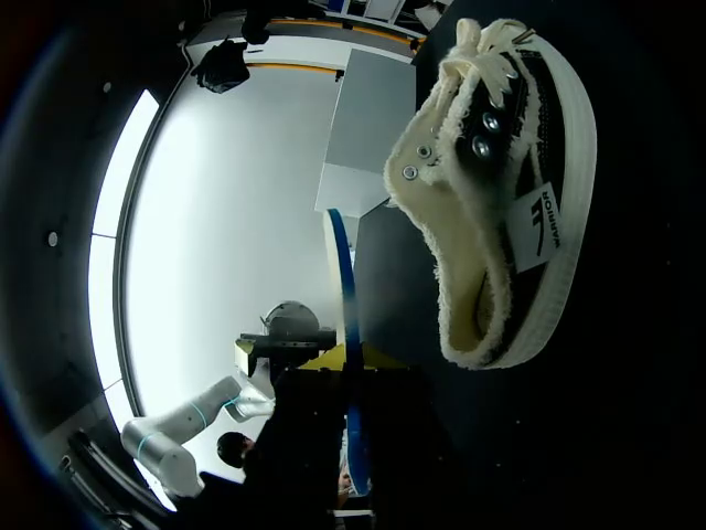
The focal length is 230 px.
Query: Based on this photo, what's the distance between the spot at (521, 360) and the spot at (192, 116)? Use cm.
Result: A string stretched from the spot at (521, 360) to the spot at (192, 116) would measure 238 centimetres.
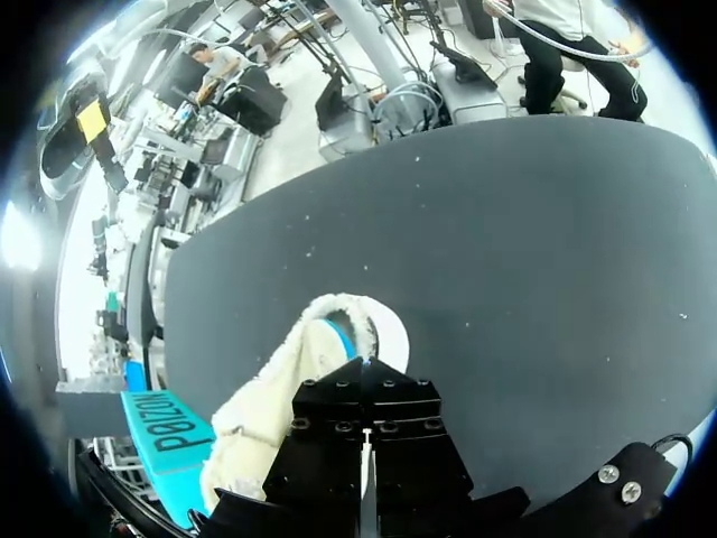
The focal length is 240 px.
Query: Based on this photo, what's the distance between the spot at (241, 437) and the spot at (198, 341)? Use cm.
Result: A string stretched from the spot at (241, 437) to the spot at (198, 341) would measure 30 centimetres.
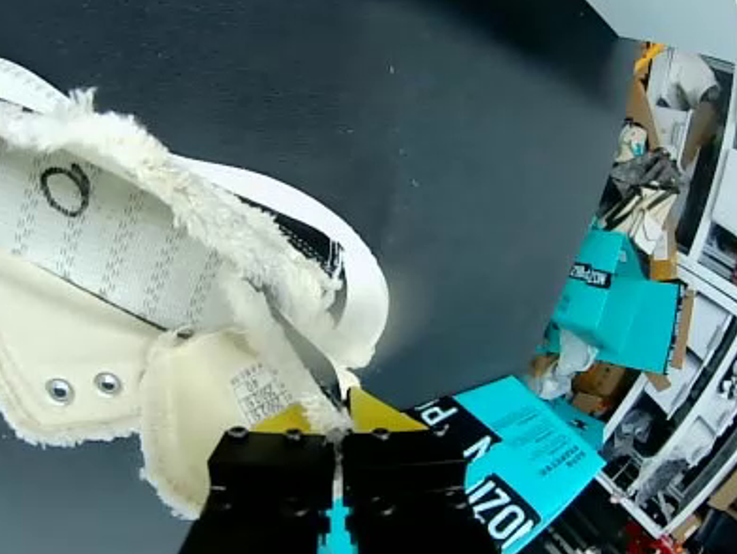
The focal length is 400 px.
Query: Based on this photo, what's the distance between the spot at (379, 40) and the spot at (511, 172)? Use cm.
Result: A string stretched from the spot at (379, 40) to the spot at (511, 172) would measure 14 centimetres.
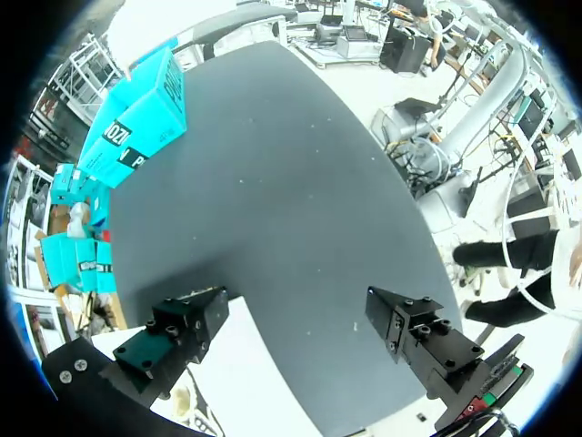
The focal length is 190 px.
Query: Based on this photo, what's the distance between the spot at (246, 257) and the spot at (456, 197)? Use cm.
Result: A string stretched from the spot at (246, 257) to the spot at (456, 197) would measure 105 centimetres.
